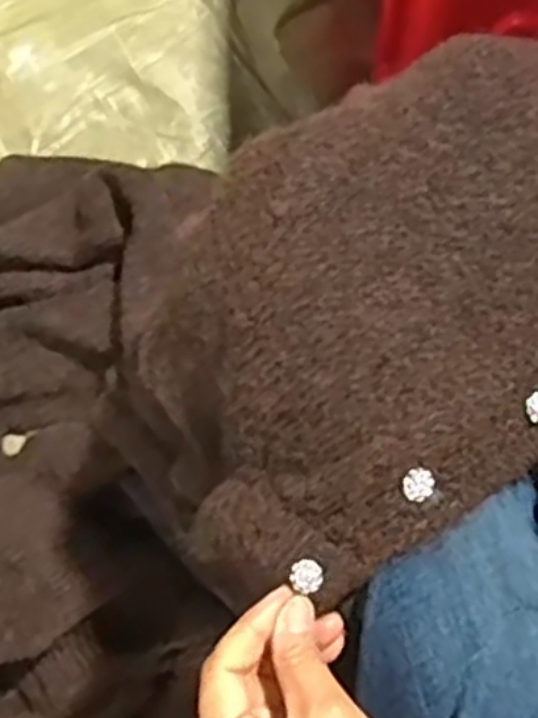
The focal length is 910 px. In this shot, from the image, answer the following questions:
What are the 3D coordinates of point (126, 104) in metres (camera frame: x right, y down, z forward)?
(-0.141, -0.256, 0.934)

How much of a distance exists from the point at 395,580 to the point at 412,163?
0.194m

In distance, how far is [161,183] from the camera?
780 millimetres

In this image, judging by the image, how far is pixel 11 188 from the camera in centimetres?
85.5

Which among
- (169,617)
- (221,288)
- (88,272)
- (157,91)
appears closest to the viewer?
(221,288)

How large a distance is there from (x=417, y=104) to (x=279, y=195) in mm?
86

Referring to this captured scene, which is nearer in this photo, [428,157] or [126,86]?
[428,157]

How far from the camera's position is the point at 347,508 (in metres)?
0.402

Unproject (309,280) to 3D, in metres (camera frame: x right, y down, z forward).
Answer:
(0.019, -0.036, 0.417)

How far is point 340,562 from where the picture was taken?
405mm

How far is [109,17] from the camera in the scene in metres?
0.960

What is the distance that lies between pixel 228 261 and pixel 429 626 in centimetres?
19.3

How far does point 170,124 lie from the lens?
922 mm

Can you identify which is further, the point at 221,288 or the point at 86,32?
the point at 86,32

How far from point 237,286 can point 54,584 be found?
0.375 metres

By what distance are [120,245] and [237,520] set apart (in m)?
0.426

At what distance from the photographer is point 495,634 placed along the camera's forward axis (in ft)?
1.307

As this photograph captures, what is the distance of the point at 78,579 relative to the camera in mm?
723

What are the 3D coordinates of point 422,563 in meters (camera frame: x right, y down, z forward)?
(0.069, 0.092, 0.406)

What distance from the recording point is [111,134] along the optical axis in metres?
0.930

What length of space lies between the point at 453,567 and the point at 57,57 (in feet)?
2.422

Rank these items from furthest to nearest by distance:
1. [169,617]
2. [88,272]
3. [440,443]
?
1. [88,272]
2. [169,617]
3. [440,443]

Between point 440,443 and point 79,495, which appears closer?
point 440,443
